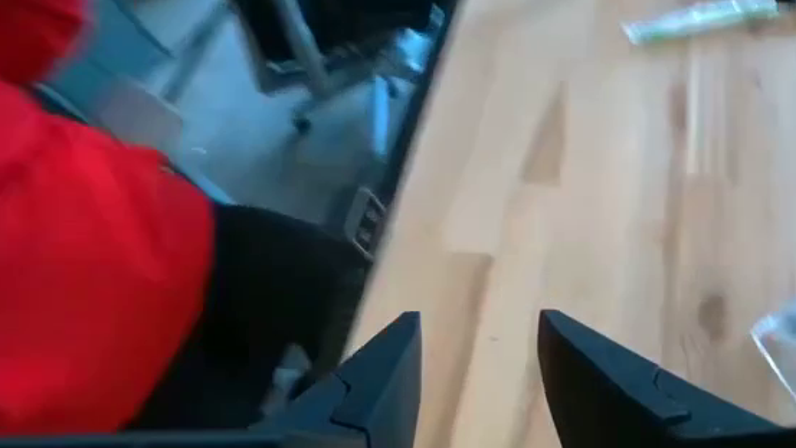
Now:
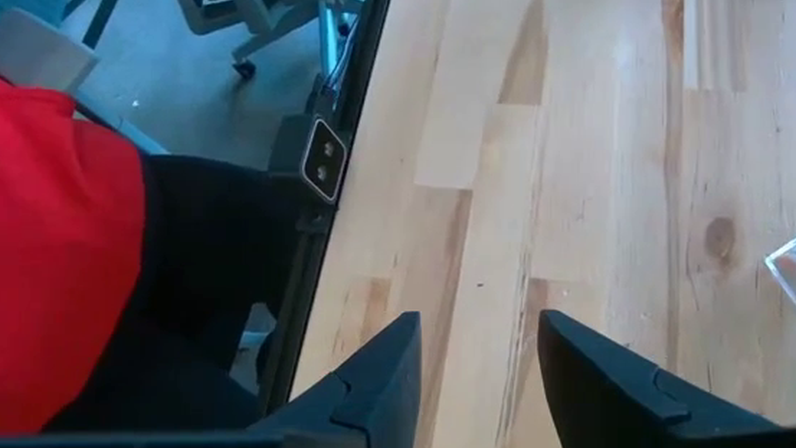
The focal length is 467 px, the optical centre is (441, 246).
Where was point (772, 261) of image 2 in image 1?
[758, 337]
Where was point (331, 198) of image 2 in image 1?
[370, 255]
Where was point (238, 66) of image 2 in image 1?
[296, 122]
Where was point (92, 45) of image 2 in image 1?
[174, 102]
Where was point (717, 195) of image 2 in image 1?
[711, 274]
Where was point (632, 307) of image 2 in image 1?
hidden
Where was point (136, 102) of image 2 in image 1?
[203, 151]
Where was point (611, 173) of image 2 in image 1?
[616, 249]
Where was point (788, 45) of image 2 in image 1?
[779, 143]
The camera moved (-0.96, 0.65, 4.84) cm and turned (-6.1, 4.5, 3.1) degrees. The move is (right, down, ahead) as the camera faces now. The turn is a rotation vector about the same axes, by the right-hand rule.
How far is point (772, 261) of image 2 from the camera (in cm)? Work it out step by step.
Same point in image 1: (758, 337)
Lens distortion: small
Corrected for the turn = (758, 337) rotated by (6.1, -4.5, -3.1) degrees = (706, 268)
Shift in x = 706 - 772 = -66 px
Pixels from centre = 706 - 441 = 265 px
Depth = (focal length × move right - pixels from centre × move ahead) / shift = (467 × (-0.96) - 265 × 4.84) / (-66) = (-448.32 - 1282.6) / (-66) = -1730.92 / (-66) = 26.2 cm
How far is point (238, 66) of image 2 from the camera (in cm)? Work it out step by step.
Same point in image 1: (296, 122)
Lens distortion: small
Corrected for the turn = (296, 122) rotated by (6.1, -4.5, -3.1) degrees = (240, 72)
Shift in y = 72 - 66 = 6 px, too small to triangulate
Estimated depth ≈ 143.8 cm
